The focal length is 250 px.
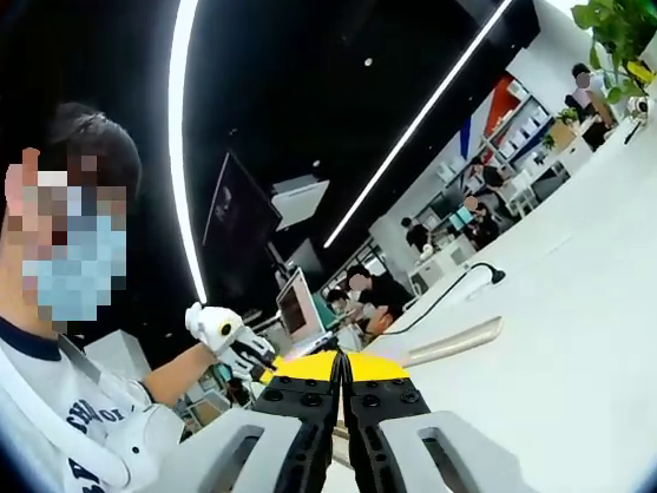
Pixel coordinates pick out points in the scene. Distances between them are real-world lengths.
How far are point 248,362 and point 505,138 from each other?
5.427 metres

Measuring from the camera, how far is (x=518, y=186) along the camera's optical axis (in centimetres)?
242.7

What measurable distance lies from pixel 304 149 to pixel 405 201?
10.158 ft

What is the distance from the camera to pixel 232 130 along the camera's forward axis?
2.482 m

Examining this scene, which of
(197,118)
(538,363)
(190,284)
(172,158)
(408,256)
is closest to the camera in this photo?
(538,363)

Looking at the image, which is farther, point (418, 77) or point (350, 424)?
point (418, 77)

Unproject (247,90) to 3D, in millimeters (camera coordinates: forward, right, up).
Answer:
(2120, -875, 1619)

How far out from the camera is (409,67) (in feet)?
9.152

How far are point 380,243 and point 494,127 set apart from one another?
3885mm

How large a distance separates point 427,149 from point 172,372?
571.3cm

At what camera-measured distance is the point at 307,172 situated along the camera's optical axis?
3838 millimetres

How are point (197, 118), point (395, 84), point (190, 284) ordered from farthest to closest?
point (190, 284)
point (395, 84)
point (197, 118)

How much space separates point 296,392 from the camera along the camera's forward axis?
0.072 meters

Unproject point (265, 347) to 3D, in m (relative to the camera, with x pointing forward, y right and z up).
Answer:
(0.405, -0.112, -0.178)

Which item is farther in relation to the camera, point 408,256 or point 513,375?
point 408,256

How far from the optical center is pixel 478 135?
413.8 cm

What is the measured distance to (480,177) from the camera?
4.223m

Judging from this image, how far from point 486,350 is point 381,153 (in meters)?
4.522

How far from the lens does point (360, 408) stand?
0.208 feet

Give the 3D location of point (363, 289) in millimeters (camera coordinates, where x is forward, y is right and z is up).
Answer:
(2785, 400, -493)

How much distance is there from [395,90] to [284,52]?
194.3cm

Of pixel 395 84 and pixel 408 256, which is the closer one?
pixel 395 84

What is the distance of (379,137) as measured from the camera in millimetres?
3953
